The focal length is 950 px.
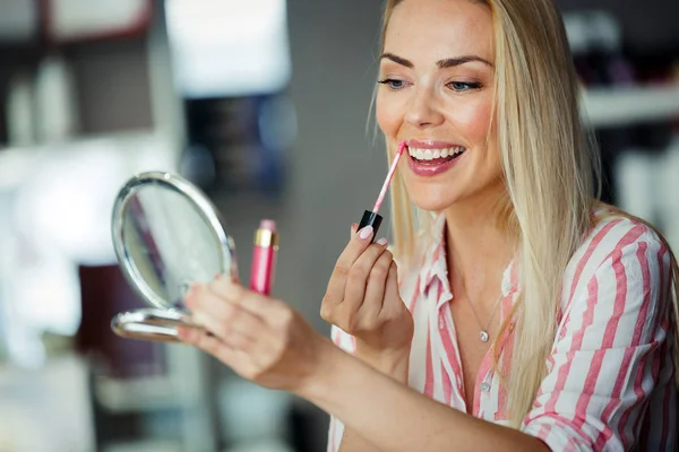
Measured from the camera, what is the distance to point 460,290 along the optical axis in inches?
53.4

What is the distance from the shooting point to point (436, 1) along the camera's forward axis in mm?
1216

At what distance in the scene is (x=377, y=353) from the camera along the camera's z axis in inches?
45.3

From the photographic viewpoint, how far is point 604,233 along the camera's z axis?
1.15 m

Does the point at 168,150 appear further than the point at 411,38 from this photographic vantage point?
Yes

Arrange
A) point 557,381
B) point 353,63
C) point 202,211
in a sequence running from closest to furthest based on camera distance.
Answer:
point 202,211
point 557,381
point 353,63

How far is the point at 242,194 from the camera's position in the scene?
10.6ft

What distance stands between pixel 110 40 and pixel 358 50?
87 centimetres

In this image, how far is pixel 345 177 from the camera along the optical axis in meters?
3.12

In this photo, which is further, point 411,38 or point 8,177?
point 8,177

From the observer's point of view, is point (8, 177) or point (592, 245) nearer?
point (592, 245)

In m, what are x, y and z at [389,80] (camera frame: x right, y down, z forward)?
(0.07, -0.19, 1.25)

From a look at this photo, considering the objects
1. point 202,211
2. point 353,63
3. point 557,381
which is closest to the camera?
point 202,211

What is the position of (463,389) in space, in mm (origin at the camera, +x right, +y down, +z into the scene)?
(164, 216, 1257)

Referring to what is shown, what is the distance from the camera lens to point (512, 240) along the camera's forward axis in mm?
1294

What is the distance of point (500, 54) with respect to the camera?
117 centimetres

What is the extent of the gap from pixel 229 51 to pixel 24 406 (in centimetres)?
135

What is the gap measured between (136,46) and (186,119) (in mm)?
302

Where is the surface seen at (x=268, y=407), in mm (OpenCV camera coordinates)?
(-247, 634, 3320)

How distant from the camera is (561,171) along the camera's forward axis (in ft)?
4.00

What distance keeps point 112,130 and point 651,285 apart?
2.54 m

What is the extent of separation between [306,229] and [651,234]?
2.08m

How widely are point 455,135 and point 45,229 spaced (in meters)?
2.27
